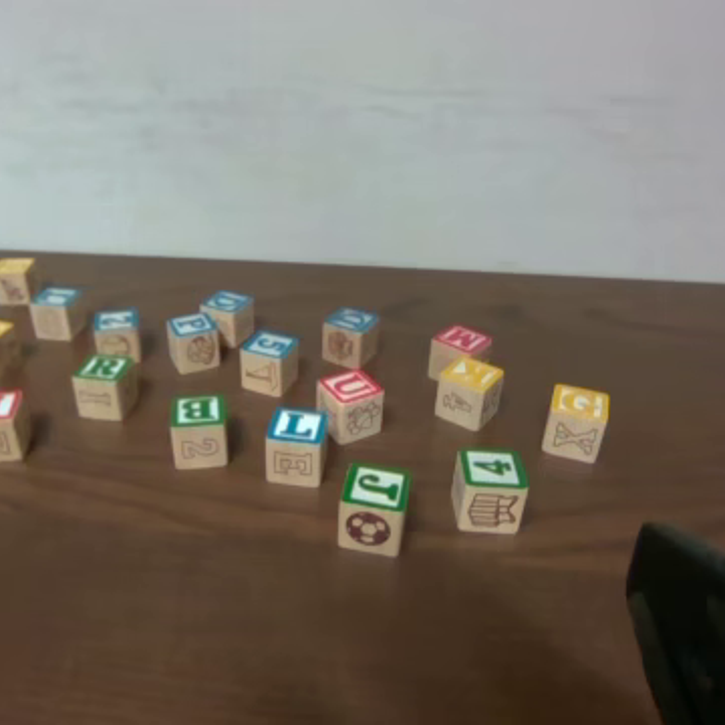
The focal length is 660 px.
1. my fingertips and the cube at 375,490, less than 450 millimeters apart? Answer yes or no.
Yes
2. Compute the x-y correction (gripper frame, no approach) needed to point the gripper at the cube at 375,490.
Right: 44 millimeters; down: 116 millimeters
